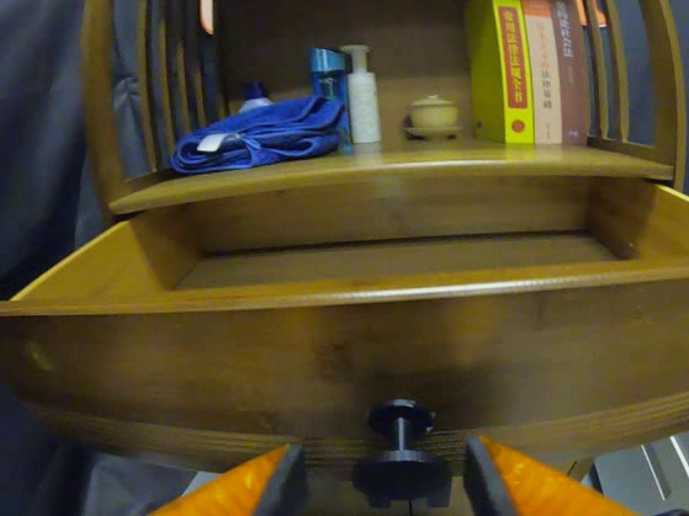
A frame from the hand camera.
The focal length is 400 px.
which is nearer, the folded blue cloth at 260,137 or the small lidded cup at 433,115 the folded blue cloth
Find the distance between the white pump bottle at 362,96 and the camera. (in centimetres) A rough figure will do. roughly 56 cm
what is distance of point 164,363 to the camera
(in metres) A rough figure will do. roughly 0.16 m
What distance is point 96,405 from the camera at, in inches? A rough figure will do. roughly 7 in
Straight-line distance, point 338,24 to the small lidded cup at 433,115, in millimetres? roughly 262 mm
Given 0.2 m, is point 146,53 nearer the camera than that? nope
